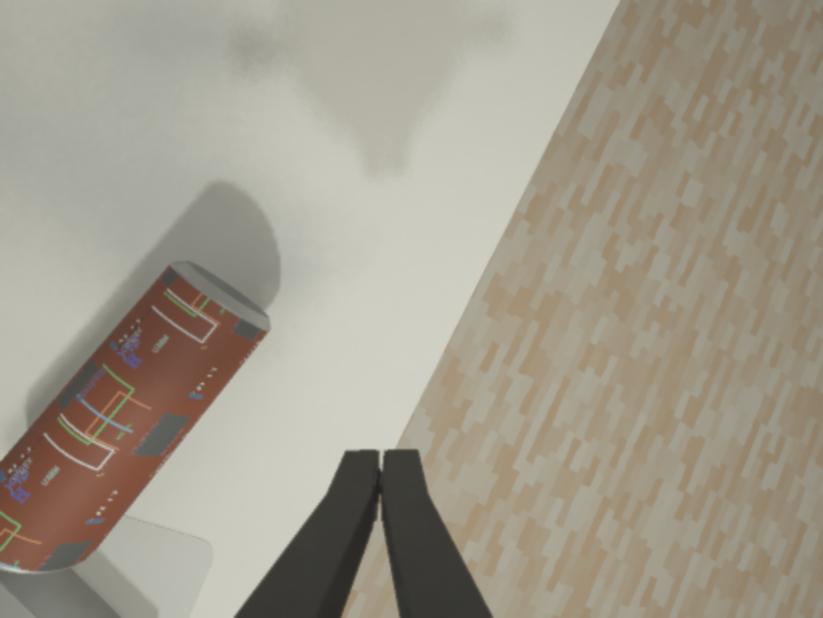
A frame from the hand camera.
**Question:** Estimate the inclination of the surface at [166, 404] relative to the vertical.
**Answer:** 54 deg

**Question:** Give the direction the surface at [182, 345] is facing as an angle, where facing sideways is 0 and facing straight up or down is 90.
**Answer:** 76 deg

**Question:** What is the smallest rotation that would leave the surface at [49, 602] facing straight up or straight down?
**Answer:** 90 deg

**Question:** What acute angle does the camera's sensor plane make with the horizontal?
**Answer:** 10 deg

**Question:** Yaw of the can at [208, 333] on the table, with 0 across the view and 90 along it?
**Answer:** 53 deg

